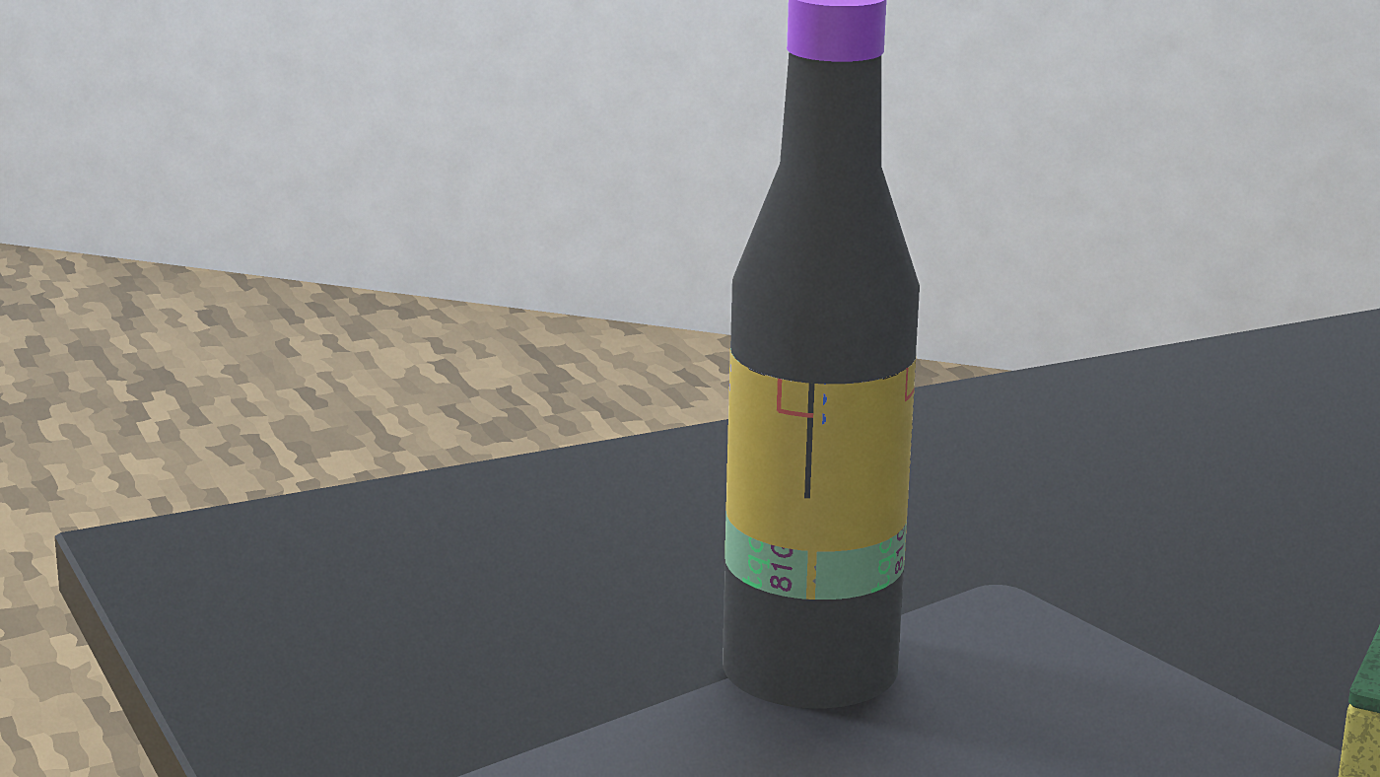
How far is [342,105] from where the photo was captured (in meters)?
3.598

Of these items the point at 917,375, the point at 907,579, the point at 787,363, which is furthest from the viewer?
the point at 917,375

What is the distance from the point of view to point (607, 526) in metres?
0.926

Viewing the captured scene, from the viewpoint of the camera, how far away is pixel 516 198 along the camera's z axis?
3.565m

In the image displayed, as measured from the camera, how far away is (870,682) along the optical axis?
79.4cm

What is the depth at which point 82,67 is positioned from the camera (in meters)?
3.712

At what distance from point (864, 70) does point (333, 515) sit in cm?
31.4

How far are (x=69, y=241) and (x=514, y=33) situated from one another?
867mm

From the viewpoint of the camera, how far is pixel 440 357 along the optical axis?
343.1 centimetres

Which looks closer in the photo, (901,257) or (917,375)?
(901,257)

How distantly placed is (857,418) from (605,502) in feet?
0.703

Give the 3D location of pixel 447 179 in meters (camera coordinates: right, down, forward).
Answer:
(-0.364, -0.312, 3.589)

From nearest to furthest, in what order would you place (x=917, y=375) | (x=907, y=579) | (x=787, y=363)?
(x=787, y=363) < (x=907, y=579) < (x=917, y=375)

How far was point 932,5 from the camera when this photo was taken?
3.272 m

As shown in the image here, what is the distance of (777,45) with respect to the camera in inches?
132.25

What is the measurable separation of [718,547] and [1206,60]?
2.426 metres

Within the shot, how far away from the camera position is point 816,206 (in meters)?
0.738

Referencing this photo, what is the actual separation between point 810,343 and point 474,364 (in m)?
2.687

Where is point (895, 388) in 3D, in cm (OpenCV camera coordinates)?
(6.5, 0.0, 75.8)

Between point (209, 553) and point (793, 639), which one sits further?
point (209, 553)

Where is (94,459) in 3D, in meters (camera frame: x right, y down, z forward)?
(-0.764, 0.092, 3.069)

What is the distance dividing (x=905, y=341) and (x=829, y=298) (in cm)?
3.3

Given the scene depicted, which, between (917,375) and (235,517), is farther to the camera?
(917,375)
